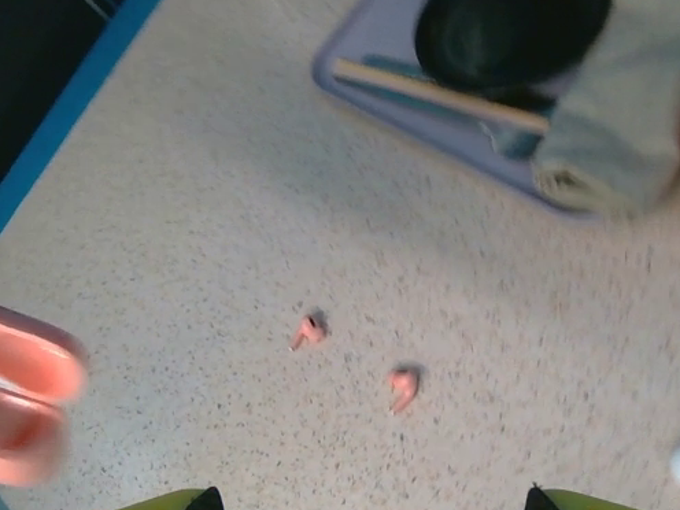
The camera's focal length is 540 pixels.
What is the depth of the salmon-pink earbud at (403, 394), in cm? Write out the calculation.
Real size ≈ 3.0 cm
Edges: (403, 368), (403, 409)
Size in the image = 409 − 368 = 41 px
Depth = focal length × real size / size in the image = 540 × 3.0 / 41 = 39.5 cm
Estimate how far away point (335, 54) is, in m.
0.495
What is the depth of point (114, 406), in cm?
47.1
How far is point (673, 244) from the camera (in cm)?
34.7
